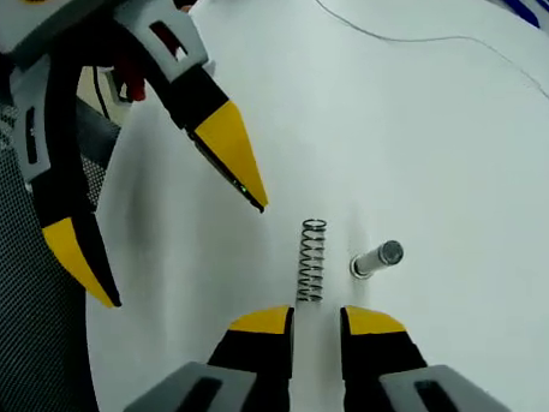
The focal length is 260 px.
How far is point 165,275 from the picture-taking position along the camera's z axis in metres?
0.17

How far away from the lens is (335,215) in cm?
16.8

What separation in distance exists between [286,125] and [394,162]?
91mm

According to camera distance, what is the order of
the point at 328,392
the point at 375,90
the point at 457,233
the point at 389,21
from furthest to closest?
the point at 389,21
the point at 375,90
the point at 457,233
the point at 328,392

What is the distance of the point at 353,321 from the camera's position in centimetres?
8.7

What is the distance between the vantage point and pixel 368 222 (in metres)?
0.16

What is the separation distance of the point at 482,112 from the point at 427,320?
0.724 ft

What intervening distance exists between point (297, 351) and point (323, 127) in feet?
0.54

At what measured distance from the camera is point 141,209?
0.18 m

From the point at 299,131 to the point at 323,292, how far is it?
122mm

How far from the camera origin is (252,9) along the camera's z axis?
0.907 ft

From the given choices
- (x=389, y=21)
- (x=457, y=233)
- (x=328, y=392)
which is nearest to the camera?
(x=328, y=392)

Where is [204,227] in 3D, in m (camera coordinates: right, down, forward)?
(-0.049, 0.015, 0.174)

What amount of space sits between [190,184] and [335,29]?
0.794ft

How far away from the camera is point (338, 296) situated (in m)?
0.15

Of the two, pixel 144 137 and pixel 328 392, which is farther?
pixel 144 137

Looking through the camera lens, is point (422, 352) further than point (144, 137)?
No

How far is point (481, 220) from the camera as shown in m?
0.15

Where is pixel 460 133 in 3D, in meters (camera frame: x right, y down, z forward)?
(0.170, -0.066, 0.181)

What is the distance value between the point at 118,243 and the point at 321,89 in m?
0.22

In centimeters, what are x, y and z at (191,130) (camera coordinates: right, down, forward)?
(-3.3, -2.9, 9.3)

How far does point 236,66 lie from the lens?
229 mm

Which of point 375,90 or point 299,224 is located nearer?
point 299,224
